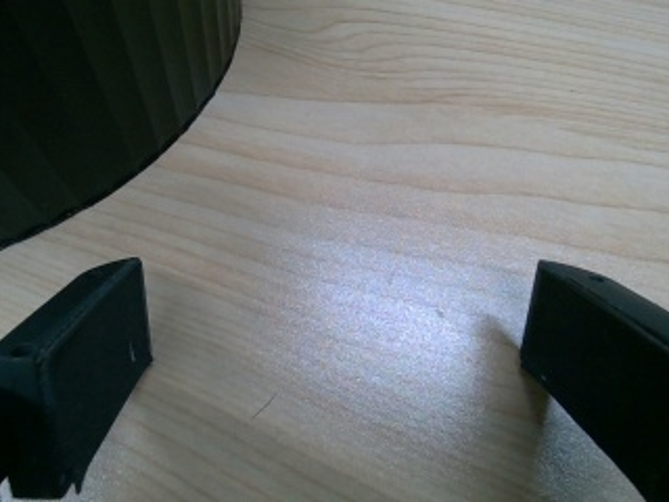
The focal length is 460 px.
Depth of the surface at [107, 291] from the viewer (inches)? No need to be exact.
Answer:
Roughly 3 in
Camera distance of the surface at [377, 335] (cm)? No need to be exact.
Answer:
Roughly 10 cm
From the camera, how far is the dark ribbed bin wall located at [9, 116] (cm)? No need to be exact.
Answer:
Roughly 8 cm
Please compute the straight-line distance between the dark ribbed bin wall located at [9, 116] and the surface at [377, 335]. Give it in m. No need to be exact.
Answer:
Roughly 0.08 m
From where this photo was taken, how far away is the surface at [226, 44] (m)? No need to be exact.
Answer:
Roughly 0.13 m
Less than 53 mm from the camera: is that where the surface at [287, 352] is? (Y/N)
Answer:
N
